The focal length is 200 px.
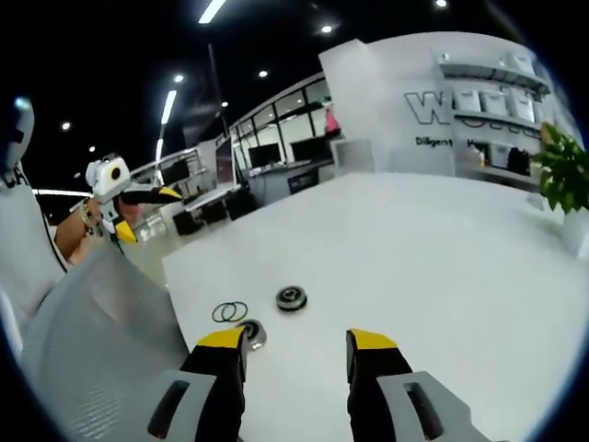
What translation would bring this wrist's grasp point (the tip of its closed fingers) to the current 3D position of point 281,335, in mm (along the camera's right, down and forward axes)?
(-24, 64, 96)

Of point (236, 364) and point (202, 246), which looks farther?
point (202, 246)

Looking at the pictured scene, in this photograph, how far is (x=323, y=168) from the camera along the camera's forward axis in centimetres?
235.8

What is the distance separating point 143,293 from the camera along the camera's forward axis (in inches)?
11.24

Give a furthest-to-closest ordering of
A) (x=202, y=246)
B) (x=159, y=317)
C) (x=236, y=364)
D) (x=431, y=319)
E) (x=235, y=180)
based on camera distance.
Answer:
(x=235, y=180), (x=202, y=246), (x=159, y=317), (x=431, y=319), (x=236, y=364)

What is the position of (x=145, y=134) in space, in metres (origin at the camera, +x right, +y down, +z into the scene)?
(-3.257, -2.179, 2.821)

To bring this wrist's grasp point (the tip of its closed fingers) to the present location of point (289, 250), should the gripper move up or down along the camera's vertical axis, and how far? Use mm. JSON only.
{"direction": "up", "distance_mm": 31}

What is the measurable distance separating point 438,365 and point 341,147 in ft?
6.251

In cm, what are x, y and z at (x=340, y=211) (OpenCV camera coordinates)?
(13.5, -7.5, 58.0)

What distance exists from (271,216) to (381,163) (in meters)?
2.202

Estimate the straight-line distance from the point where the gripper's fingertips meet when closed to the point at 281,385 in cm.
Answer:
10.0

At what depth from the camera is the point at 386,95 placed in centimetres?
175.7

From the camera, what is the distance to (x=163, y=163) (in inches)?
158.91

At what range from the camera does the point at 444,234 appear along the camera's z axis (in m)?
0.333

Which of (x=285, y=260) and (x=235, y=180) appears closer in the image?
(x=285, y=260)

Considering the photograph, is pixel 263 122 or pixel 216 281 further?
pixel 263 122

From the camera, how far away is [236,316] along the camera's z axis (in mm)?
266

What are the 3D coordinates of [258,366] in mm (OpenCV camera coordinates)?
(-44, 149, 182)

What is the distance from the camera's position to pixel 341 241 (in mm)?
407

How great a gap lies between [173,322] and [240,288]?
6.05 inches

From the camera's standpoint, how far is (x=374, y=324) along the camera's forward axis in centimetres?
20.4

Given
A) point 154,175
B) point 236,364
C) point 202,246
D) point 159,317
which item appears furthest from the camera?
point 154,175

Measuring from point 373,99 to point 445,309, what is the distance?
2.594m

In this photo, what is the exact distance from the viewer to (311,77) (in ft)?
8.599

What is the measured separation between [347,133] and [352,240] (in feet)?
8.067

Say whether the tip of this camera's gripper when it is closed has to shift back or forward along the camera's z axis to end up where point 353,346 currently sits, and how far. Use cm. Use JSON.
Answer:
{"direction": "back", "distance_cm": 4.4}

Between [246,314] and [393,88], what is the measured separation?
2702mm
